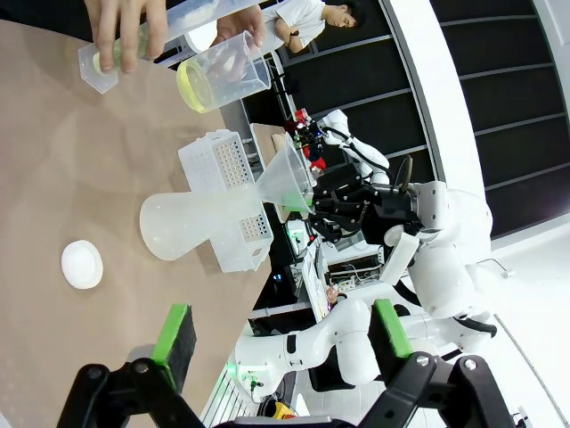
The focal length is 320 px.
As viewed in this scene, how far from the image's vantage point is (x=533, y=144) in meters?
3.76

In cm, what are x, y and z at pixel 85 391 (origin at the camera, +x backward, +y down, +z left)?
(-7.6, 5.3, 6.1)

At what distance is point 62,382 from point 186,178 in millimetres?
447

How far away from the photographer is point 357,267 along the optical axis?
491.2cm

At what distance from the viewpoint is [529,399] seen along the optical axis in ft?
6.33

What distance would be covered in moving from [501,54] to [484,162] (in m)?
1.65

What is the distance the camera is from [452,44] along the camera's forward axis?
3531mm

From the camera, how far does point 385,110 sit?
4.21m

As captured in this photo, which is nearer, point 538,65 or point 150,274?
point 150,274

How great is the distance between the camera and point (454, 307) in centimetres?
46.4

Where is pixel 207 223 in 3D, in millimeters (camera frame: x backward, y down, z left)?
(-421, 4, 101)

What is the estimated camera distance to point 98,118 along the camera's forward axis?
38.3 cm

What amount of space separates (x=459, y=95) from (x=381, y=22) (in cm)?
148.5

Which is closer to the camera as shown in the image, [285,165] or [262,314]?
[285,165]

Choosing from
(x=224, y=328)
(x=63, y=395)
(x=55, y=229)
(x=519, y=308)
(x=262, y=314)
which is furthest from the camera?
(x=519, y=308)

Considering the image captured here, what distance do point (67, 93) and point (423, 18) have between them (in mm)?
4636

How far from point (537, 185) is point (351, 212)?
17.459 ft

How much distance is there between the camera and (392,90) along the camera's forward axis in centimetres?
406.8

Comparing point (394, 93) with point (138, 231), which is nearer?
point (138, 231)

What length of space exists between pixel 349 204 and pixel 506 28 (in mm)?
5044

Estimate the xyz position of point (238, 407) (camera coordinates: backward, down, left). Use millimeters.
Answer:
(-788, 519, 126)

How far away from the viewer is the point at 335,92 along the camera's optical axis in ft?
13.88

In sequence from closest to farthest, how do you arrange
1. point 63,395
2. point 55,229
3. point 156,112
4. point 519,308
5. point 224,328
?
point 63,395
point 55,229
point 156,112
point 224,328
point 519,308
